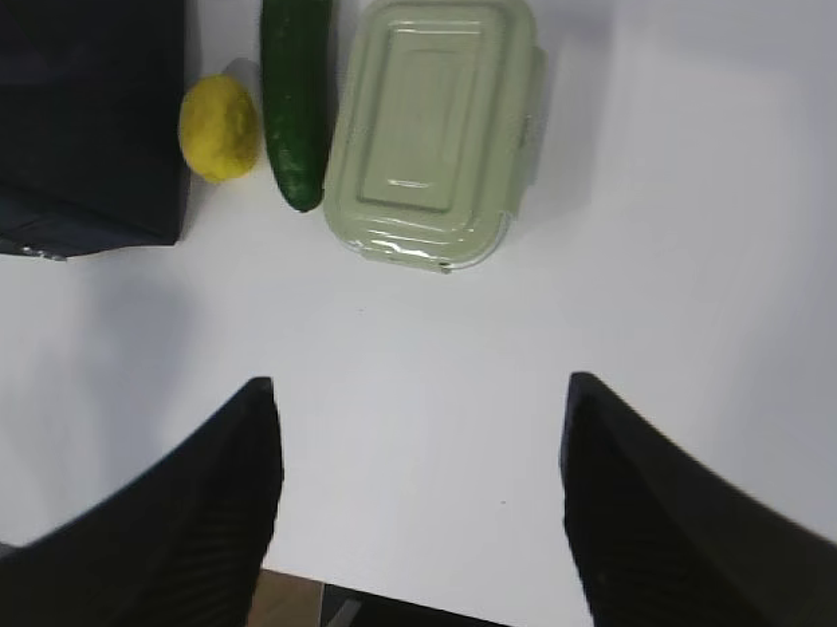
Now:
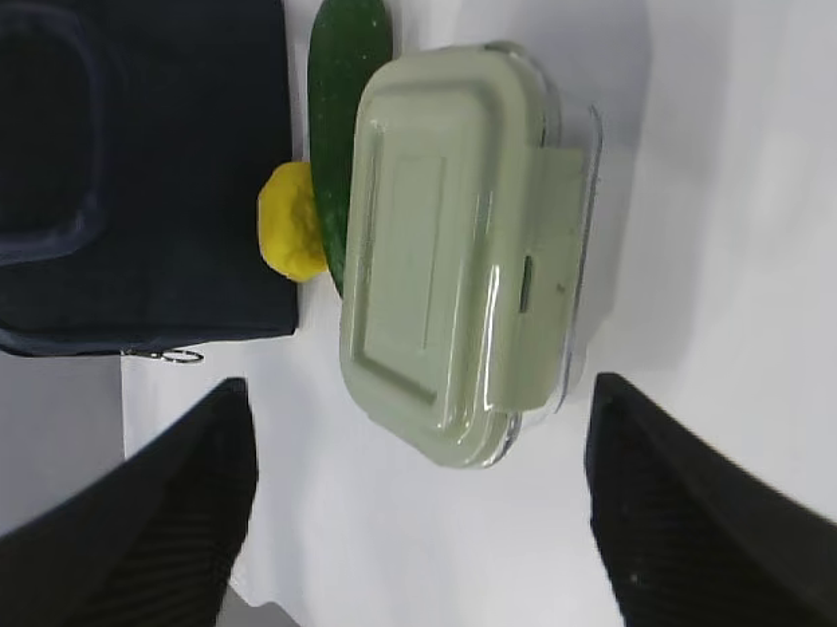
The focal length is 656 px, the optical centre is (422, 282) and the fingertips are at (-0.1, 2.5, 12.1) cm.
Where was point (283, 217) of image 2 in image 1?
[218, 115]
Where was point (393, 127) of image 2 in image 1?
[408, 27]
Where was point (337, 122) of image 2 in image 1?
[299, 38]
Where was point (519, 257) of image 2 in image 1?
[521, 116]
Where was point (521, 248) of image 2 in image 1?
[523, 110]
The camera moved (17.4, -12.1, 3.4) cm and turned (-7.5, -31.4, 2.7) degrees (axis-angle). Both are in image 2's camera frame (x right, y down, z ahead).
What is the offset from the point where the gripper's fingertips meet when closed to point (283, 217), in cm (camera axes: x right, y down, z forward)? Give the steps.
In image 1: (218, 115)
Lens distortion: small
Corrected for the turn = (218, 115) rotated by (7.5, 31.4, -2.7) degrees = (577, 24)
Shift in x = 577 − 283 = 294 px
Pixels from centre = 577 − 422 = 155 px
Depth = (focal length × move right − pixels from centre × move ahead) / shift = (656 × 17.4 − 155 × 3.4) / 294 = (11414.4 − 527) / 294 = 10887.4 / 294 = 37.0 cm
Right of the camera = (x − centre x) × depth / focal length = (283 − 422) × 37.0 / 656 = -7.8 cm
Down from the camera = (y − centre y) × depth / focal length = (217 − 282) × 37.0 / 656 = -3.7 cm
From the fingertips = (right, down, depth) − fingertips = (-7.8, -3.7, 37.0) − (-0.1, 2.5, 12.1) = (-7.7, -6.2, 24.9) cm
Between the fingers? no
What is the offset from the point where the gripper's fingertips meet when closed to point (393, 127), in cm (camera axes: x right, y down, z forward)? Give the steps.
In image 1: (408, 27)
Lens distortion: small
Corrected for the turn = (408, 27) rotated by (7.5, 31.4, -2.7) degrees = (799, -139)
Shift in x = 799 − 393 = 406 px
Pixels from centre = 799 − 422 = 377 px
Depth = (focal length × move right − pixels from centre × move ahead) / shift = (656 × 17.4 − 377 × 3.4) / 406 = (11414.4 − 1281.8) / 406 = 10132.6 / 406 = 25.0 cm
Right of the camera = (x − centre x) × depth / focal length = (393 − 422) × 25.0 / 656 = -1.1 cm
Down from the camera = (y − centre y) × depth / focal length = (127 − 282) × 25.0 / 656 = -5.9 cm
From the fingertips = (right, down, depth) − fingertips = (-1.1, -5.9, 25.0) − (-0.1, 2.5, 12.1) = (-1.0, -8.4, 12.9) cm
Between the fingers? no
